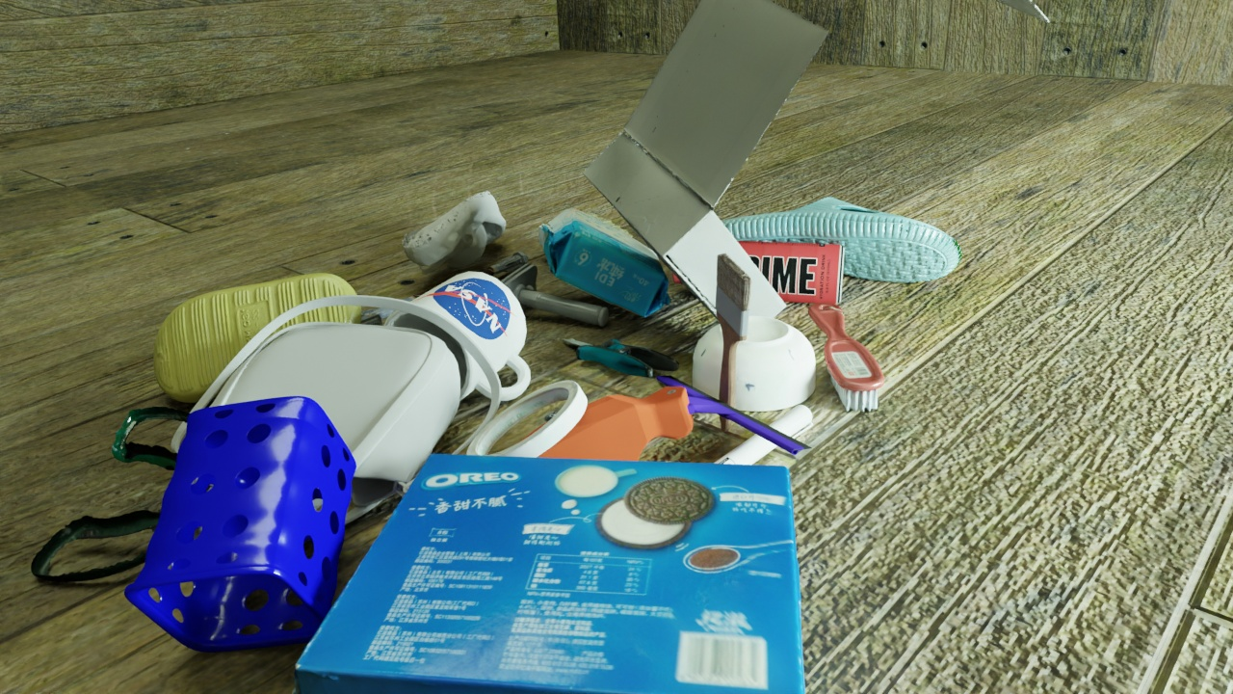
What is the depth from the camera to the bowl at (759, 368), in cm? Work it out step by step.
Opposite edges: (692, 364), (815, 364)
Physical size across the line of sight ≈ 10.5 cm
Apparent size = 815 - 692 = 123 px
Focal length ≈ 880 px
Depth = focal length * physical size / apparent size = 880 * 10.5 / 123 = 75.1 cm
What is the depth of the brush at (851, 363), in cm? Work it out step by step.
Opposite edges: (827, 304), (870, 410)
Physical size across the line of sight ≈ 10.0 cm
Apparent size = sqrt((870 - 827)^2 + (410 - 304)^2) = 114 px
Depth = focal length * physical size / apparent size = 880 * 10.0 / 114 = 77.2 cm
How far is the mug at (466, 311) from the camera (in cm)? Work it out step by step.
Opposite edges: (421, 294), (524, 393)
Physical size across the line of sight ≈ 12.3 cm
Apparent size = sqrt((524 - 421)^2 + (393 - 294)^2) = 143 px
Depth = focal length * physical size / apparent size = 880 * 12.3 / 143 = 75.7 cm
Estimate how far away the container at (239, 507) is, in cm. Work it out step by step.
Opposite edges: (239, 402), (239, 649)
Physical size across the line of sight ≈ 13.9 cm
Apparent size = 649 - 402 = 247 px
Depth = focal length * physical size / apparent size = 880 * 13.9 / 247 = 49.5 cm
